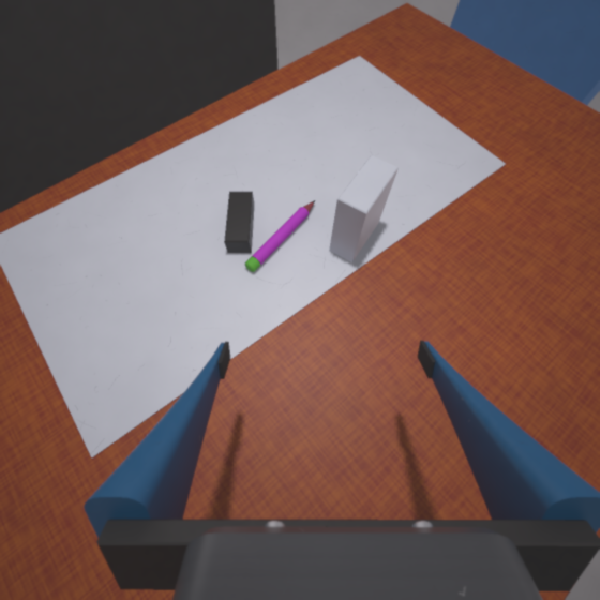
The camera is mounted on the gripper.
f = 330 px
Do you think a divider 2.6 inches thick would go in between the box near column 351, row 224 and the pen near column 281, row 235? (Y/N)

N

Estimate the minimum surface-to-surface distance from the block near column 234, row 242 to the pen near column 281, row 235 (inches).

Approximately 0.2 inches

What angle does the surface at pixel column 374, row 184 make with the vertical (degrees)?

Approximately 90°

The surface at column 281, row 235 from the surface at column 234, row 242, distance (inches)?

Approximately 1.6 inches

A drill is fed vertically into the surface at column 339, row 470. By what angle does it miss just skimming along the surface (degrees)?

Approximately 90°

